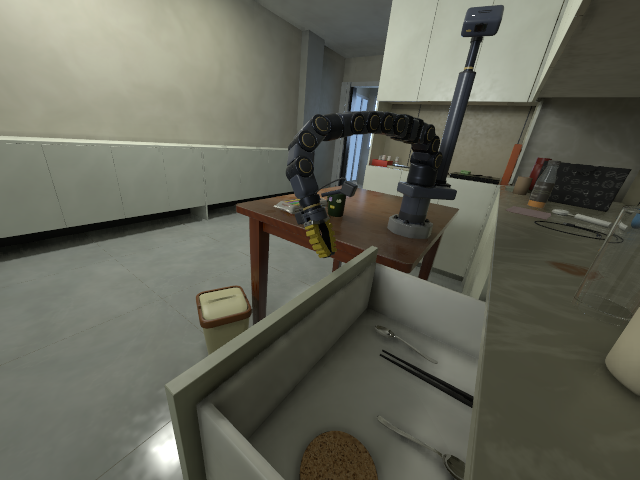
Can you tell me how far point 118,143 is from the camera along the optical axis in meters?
2.191

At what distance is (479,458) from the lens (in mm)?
171

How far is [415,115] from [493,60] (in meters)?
0.715

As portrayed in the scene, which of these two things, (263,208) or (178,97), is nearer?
(263,208)

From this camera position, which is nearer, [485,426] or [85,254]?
[485,426]

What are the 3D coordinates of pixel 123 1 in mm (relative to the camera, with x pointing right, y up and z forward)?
(-1745, 2117, 2199)

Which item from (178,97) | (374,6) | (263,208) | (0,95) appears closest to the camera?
(263,208)

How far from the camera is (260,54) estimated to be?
3425mm

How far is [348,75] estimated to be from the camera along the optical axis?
5.012 meters

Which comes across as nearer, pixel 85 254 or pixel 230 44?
pixel 85 254

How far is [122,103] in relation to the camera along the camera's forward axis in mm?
2394

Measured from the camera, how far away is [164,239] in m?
2.458

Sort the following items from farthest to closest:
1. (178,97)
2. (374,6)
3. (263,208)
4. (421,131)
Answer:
(374,6) → (178,97) → (263,208) → (421,131)

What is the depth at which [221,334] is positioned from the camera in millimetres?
1125

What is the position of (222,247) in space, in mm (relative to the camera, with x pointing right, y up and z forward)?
(-951, -73, 2416)

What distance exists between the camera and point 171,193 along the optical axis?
263.9 cm

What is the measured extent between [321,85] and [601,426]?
5.355 m

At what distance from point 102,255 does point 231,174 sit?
1618 mm

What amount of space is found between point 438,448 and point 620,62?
152.4cm

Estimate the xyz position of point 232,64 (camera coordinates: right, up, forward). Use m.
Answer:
(-1.113, 2.232, 3.150)

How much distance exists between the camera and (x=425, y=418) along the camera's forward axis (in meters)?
0.395

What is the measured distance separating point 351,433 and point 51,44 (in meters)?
3.235

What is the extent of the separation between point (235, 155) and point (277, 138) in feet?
3.986
